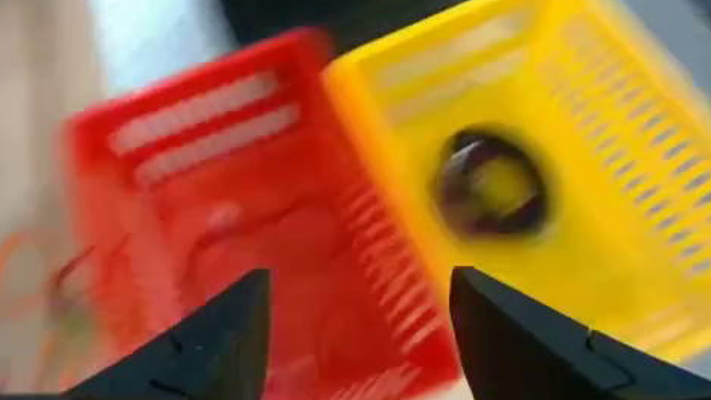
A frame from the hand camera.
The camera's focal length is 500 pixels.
<question>How far away from the viewer does the spot at (462,236) sit, in millimeters? Just the number.</question>
<answer>228</answer>
<question>Depth ordering question: the spot at (672,104) in front of the spot at (510,137) relative to the camera? Yes or no?</question>
<answer>yes</answer>
<question>Tell me the distance from the viewpoint to the spot at (105,196). (in millimeters) Just the number.</question>
<answer>199</answer>
<question>Depth of the spot at (497,268) from the viewer, in millimeters? Just the number.</question>
<answer>228</answer>
<question>Can you tell how far the spot at (653,116) is from the camera, in millimeters? Just the number.</question>
<answer>208</answer>
<question>What's the range from the camera to the spot at (401,55), in millimeters? Just the number.</question>
<answer>209</answer>
